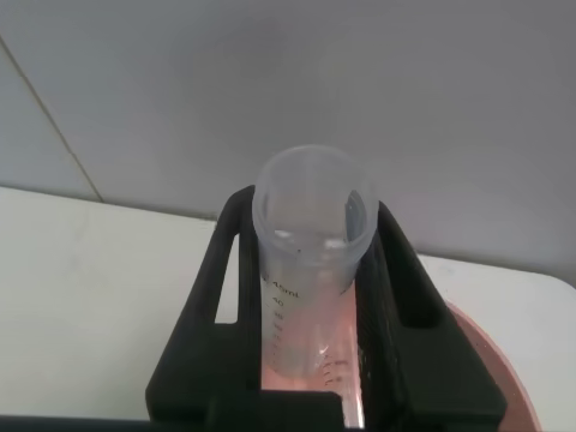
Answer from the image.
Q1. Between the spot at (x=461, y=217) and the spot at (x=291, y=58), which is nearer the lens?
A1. The spot at (x=291, y=58).

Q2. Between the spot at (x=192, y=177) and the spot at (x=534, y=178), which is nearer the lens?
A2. The spot at (x=534, y=178).

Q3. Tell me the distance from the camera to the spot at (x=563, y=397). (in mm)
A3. 252 mm.

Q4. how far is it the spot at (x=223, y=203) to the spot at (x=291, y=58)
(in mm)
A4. 138 mm.

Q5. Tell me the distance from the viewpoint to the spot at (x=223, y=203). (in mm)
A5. 295 mm.

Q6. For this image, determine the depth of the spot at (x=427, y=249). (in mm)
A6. 300 mm.

